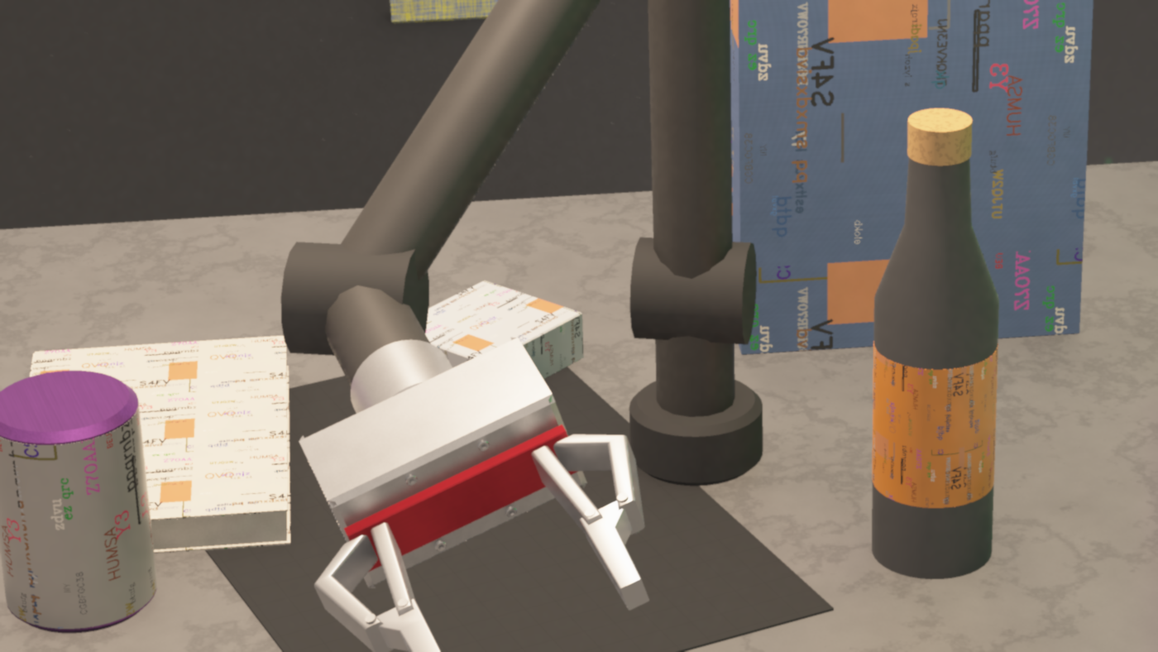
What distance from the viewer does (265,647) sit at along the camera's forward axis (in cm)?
152.6

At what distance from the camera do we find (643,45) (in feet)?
13.534

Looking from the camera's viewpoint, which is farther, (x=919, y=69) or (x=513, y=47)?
(x=919, y=69)

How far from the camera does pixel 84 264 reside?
194.3 cm

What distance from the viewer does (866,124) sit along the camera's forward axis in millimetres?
1746

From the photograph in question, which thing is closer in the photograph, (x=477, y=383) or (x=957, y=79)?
(x=477, y=383)

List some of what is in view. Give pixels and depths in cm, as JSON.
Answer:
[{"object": "bottle", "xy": [935, 369], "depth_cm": 151.6}]

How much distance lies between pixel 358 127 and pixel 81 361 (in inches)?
84.28

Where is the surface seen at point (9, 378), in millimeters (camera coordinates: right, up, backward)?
(-323, -30, -1802)

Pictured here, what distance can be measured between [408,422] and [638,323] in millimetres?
282

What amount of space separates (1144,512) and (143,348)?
0.563 metres

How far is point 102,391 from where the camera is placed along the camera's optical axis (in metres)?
1.533

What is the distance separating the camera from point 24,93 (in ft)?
13.239

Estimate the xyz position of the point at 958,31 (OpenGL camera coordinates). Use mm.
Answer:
(206, 160, -1727)

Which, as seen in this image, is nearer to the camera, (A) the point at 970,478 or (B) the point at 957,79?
(A) the point at 970,478

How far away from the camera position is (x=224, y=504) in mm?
1613

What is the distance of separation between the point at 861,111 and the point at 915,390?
265 millimetres

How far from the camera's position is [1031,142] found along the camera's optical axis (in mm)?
1758
